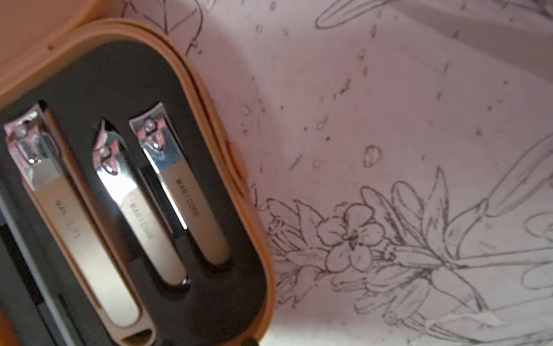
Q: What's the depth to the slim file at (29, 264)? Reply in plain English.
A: It's 0.092 meters away.
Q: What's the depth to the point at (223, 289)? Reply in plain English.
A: It's 0.100 meters away.
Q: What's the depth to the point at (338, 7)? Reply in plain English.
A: It's 0.105 meters away.
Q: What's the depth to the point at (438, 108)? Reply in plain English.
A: It's 0.110 meters away.
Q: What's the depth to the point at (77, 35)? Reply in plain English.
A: It's 0.087 meters away.
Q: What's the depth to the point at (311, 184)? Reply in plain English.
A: It's 0.111 meters away.
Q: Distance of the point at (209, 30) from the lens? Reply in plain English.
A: Its depth is about 0.103 meters.
